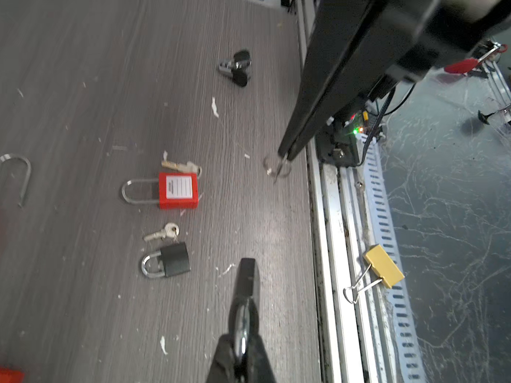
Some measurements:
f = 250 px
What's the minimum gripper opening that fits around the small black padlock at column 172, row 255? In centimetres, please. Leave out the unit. 3.1
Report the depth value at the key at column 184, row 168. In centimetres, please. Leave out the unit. 32.8
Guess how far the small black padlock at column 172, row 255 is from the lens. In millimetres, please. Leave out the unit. 273
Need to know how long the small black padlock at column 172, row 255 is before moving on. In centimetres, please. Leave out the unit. 5.4
